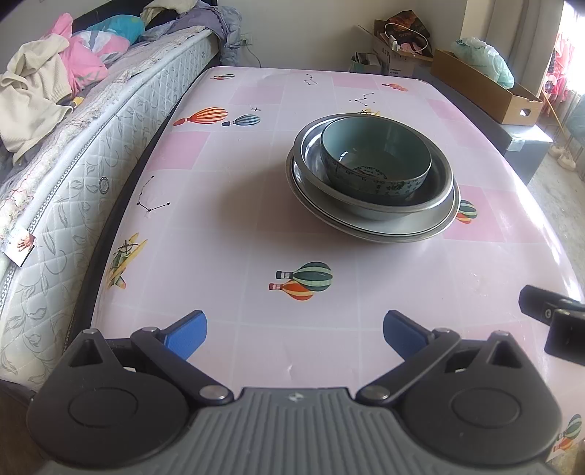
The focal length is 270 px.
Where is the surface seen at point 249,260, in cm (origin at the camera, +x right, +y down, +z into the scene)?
(-4.4, 1.0, 25.9)

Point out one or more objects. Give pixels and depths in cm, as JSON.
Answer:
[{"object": "glossy tablecloth", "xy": [311, 91], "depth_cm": 48.3}, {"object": "shiny grey steel bowl", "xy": [376, 208], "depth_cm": 21.8}, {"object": "mattress", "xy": [73, 183], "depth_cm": 43.1}, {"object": "silver steel plate", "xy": [402, 232], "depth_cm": 23.1}]

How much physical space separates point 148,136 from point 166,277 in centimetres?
73.3

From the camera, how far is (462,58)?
27.89 inches

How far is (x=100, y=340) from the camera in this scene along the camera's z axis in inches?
2.90

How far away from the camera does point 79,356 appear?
6.7 centimetres

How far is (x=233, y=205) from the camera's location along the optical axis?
0.300 meters

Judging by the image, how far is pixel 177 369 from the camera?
68 mm

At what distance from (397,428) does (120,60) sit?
1373 mm

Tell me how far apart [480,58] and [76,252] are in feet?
4.462

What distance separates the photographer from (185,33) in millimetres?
903

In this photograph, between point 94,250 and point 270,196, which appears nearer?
point 270,196

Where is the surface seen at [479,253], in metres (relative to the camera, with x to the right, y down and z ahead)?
(0.211, 0.004, 0.260)

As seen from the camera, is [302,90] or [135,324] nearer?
[135,324]

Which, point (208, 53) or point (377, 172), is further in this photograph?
point (208, 53)

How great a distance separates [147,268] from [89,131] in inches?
18.89

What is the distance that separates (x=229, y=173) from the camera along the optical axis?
33.2cm

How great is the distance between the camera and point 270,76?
544 mm
